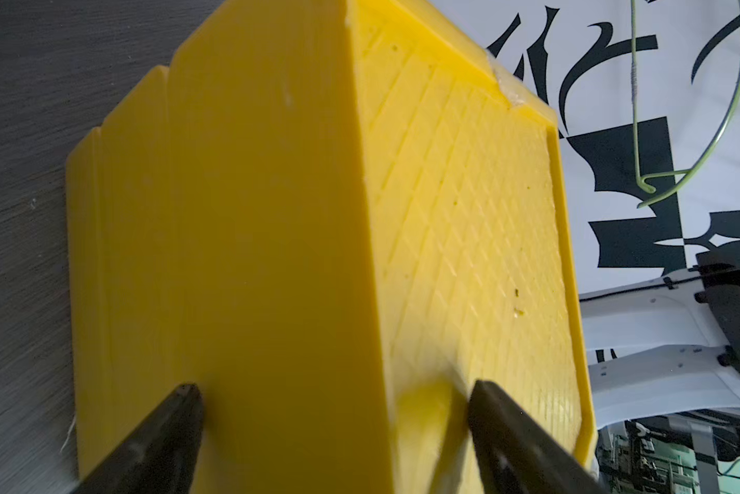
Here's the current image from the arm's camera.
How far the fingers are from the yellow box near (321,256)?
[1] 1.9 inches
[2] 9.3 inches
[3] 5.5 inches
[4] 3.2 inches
[1]
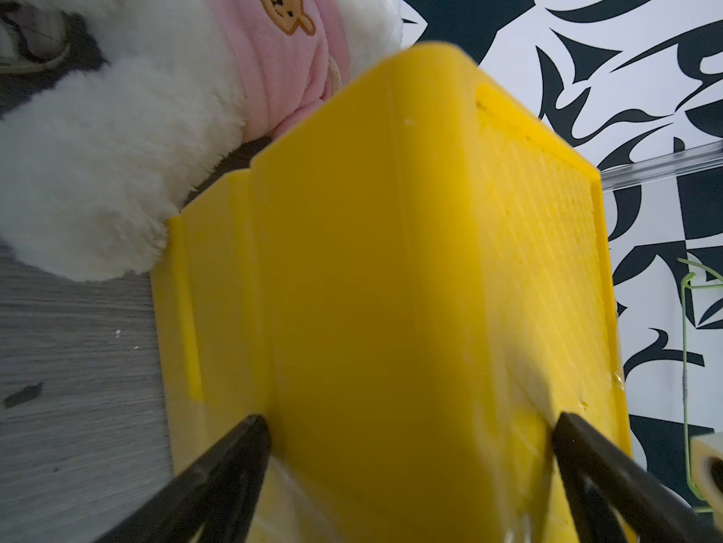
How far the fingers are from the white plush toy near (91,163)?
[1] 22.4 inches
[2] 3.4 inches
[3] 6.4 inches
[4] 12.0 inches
[3]
